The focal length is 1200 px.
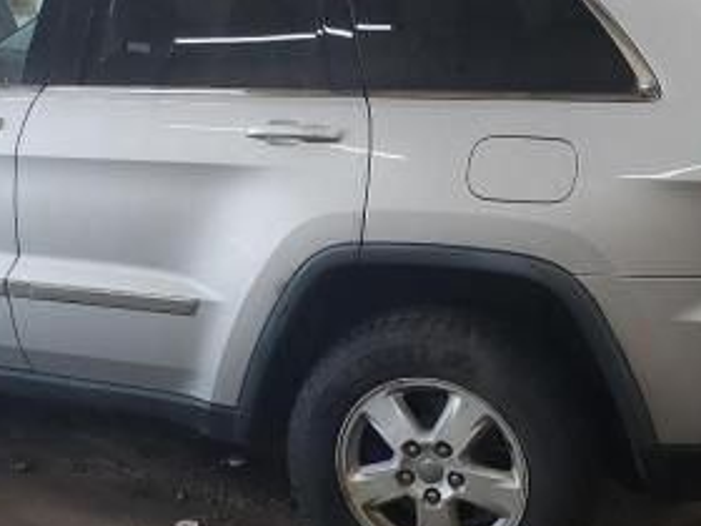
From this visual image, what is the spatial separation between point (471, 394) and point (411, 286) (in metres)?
0.31

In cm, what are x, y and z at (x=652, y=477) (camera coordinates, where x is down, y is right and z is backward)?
(51, 72, -301)

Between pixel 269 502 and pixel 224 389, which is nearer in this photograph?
pixel 224 389

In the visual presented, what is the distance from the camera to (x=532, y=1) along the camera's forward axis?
301 cm

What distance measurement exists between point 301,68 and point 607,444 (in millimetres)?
1251

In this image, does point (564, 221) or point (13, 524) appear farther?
point (13, 524)

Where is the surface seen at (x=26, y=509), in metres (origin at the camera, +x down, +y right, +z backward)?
(0.76, -1.00, -3.64)

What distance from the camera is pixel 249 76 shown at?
3191mm

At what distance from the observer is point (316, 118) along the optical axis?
306cm

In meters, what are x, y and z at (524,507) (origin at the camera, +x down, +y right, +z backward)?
(0.60, 0.42, -3.05)

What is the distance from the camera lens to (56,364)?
11.4 feet

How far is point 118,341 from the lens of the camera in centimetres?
335

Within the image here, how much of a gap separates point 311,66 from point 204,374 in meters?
0.88

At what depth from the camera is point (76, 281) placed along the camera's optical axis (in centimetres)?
333

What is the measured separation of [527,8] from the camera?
3011 millimetres

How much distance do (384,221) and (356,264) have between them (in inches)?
5.3

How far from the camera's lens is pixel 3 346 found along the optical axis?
351cm

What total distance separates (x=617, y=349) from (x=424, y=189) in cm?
59

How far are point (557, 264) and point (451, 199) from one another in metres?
0.29

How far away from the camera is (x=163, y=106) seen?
321cm
